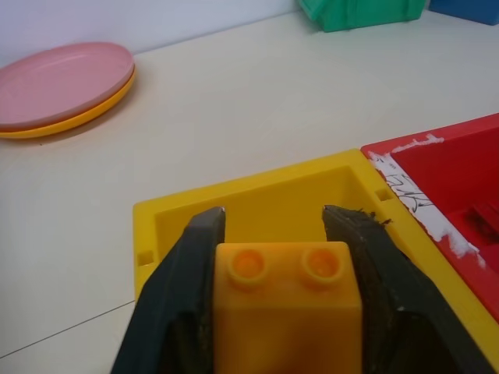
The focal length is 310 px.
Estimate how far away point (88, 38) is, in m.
0.453
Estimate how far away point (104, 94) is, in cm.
33.2
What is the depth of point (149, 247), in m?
0.129
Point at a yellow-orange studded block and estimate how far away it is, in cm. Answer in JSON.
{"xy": [288, 305], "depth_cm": 6.6}
